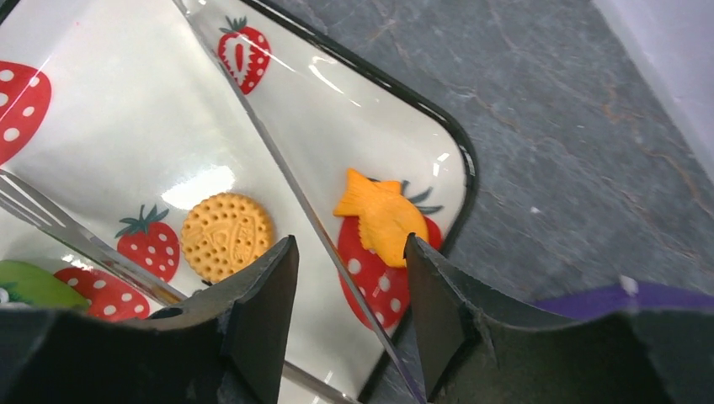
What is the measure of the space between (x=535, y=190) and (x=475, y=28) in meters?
0.113

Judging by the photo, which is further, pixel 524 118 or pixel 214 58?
pixel 524 118

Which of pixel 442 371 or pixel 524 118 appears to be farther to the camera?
pixel 524 118

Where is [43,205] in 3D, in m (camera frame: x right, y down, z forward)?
(-0.165, 0.001, 0.191)

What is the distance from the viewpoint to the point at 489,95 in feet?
0.768

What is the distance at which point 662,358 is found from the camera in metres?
0.031

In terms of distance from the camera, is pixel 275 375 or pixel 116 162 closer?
pixel 275 375

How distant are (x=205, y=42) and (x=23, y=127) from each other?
106 millimetres

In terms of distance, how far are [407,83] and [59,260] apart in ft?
0.719

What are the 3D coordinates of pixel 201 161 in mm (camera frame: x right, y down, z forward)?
(-86, -24, 204)

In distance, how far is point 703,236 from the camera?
0.247m

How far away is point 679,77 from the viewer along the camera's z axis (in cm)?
25.2

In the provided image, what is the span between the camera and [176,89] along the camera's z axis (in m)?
0.205

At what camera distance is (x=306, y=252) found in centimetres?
20.7

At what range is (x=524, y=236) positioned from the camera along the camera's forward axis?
229 millimetres

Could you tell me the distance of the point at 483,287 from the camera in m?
0.092

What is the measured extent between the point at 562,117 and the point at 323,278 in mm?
188
